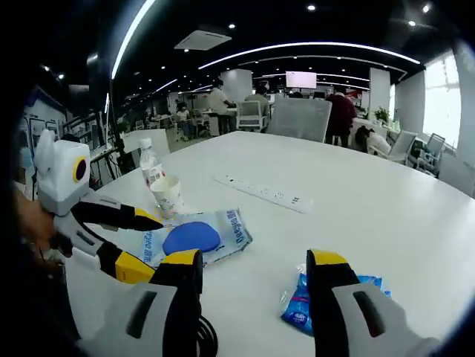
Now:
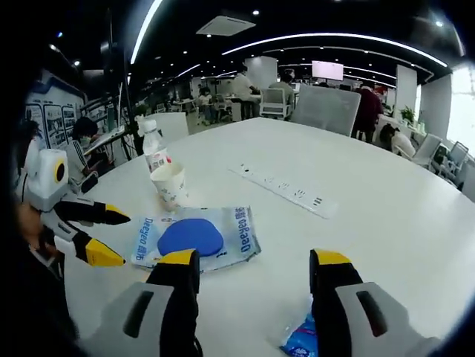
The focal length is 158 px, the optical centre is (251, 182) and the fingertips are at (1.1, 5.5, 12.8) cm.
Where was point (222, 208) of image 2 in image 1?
[215, 212]
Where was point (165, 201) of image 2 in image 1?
[163, 210]
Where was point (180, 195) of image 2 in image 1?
[178, 204]
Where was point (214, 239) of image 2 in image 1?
[211, 236]
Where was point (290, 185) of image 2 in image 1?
[271, 190]
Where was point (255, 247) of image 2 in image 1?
[247, 238]
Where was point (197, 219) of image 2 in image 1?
[194, 222]
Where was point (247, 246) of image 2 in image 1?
[241, 238]
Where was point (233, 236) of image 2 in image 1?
[228, 232]
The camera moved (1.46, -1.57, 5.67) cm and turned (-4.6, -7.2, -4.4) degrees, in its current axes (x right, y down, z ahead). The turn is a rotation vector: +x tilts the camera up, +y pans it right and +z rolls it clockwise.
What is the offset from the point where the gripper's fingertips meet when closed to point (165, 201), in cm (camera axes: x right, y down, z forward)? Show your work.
In image 1: (163, 210)
Lens distortion: too large to triangulate
Depth: about 28.2 cm
Right of the camera: about -17.4 cm
Down from the camera: about 3.9 cm
Offset = (right, down, depth) - fingertips = (-17.4, 3.9, 28.2) - (1.1, 5.5, 12.8) = (-18.5, -1.6, 15.4) cm
Between the fingers? no
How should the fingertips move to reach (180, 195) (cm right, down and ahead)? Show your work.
In image 1: (178, 204)
Lens distortion: too large to triangulate
Depth: about 28.6 cm
Right of the camera: about -13.9 cm
Down from the camera: about 2.6 cm
Offset = (right, down, depth) - fingertips = (-13.9, 2.6, 28.6) - (1.1, 5.5, 12.8) = (-15.0, -2.9, 15.8) cm
Between the fingers? no
